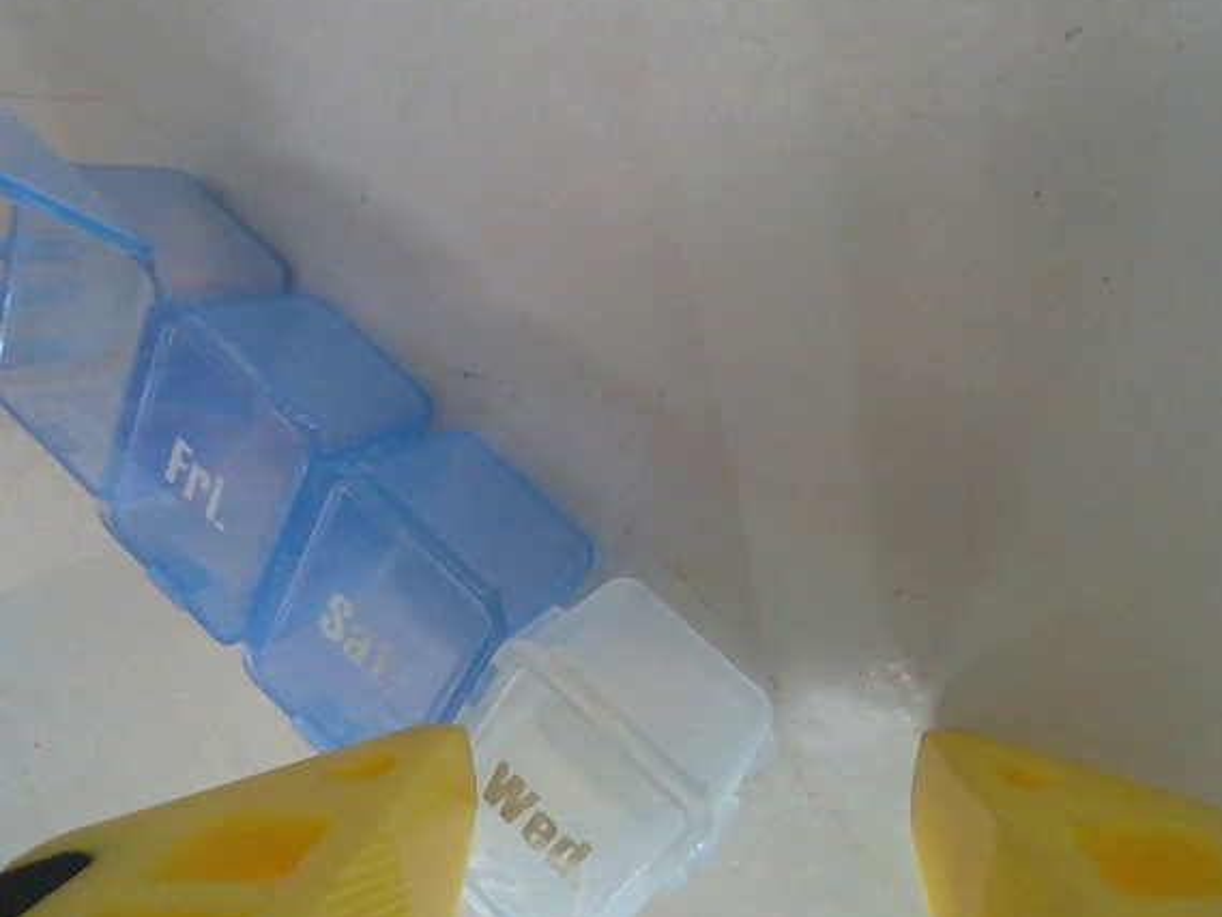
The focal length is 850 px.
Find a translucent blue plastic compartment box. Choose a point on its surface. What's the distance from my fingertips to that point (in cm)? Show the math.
Where the fingertips would meet: at (695, 767), depth: about 9.4 cm
Translucent blue plastic compartment box: at (260, 391), depth: about 9.4 cm
Forward = object depth - fingertip depth = 9.4 - 9.4 = 0.0 cm
Right of the fingertips: about -4.9 cm
Down from the fingertips: about -4.2 cm
Total distance = sqrt(forward^2 + right^2 + down^2) = sqrt(0.0^2 + (-4.9)^2 + (-4.2)^2) = 6.5 cm
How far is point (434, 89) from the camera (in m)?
0.098
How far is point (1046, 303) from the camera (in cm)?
7.6
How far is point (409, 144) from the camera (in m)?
0.101
